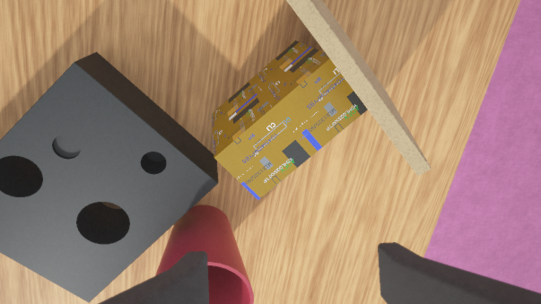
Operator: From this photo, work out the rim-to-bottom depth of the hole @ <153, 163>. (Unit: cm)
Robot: 2.3
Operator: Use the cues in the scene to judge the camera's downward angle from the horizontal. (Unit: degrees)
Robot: 65
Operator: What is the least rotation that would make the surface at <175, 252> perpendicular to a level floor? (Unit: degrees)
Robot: 7
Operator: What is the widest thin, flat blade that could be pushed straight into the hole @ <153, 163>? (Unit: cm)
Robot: 2.0
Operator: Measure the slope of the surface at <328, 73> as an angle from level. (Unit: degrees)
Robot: 0
